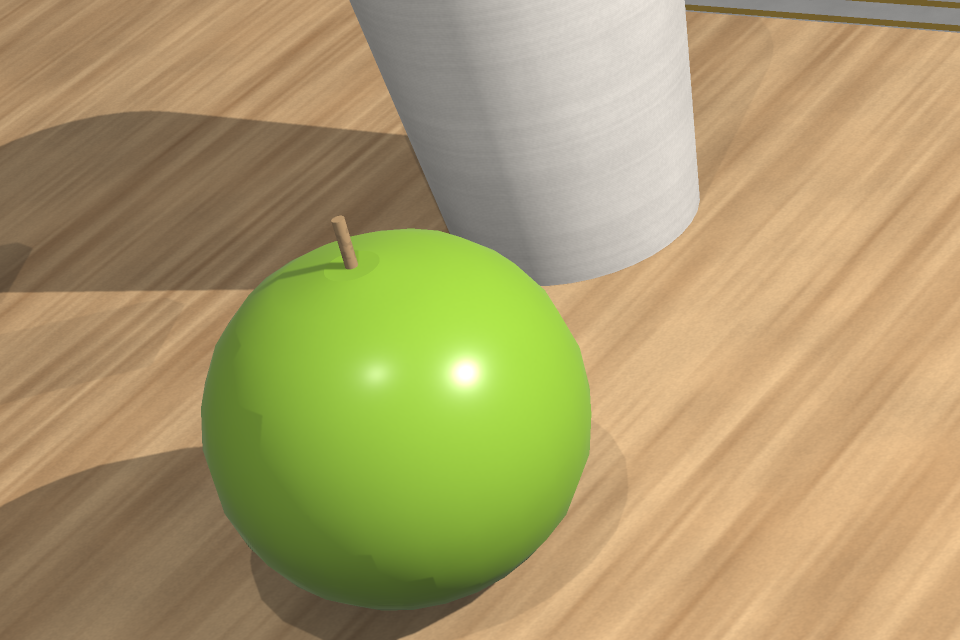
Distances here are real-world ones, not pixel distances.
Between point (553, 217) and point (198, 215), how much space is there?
122mm

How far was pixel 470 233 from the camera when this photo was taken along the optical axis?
63.3 centimetres

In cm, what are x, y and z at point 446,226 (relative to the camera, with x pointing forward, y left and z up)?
(66.7, 0.8, 2.3)

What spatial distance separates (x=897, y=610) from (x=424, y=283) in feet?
0.343

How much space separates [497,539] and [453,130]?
0.433 feet

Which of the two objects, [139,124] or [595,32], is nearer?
[595,32]

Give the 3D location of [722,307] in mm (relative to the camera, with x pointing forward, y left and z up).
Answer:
(605, -53, 3)

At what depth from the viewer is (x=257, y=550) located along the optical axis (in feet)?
1.706

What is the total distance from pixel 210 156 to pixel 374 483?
0.828ft

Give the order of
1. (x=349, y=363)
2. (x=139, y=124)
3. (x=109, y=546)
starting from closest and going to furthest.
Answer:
(x=349, y=363) → (x=109, y=546) → (x=139, y=124)

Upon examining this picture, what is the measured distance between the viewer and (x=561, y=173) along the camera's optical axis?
2.005 feet

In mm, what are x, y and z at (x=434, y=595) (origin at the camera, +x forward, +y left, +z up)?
(514, 8, -51)

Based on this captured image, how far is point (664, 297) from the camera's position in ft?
2.017

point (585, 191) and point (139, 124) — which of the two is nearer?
point (585, 191)

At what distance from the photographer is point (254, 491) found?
1.664 feet

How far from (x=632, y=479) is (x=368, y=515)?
78mm

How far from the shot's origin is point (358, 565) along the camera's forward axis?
505 mm

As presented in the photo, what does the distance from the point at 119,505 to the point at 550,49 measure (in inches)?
5.31

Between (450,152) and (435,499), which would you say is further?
(450,152)

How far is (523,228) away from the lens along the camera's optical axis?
622 millimetres

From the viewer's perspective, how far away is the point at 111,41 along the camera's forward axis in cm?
81.4

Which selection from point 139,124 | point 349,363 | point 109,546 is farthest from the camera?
point 139,124

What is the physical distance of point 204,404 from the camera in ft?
1.714
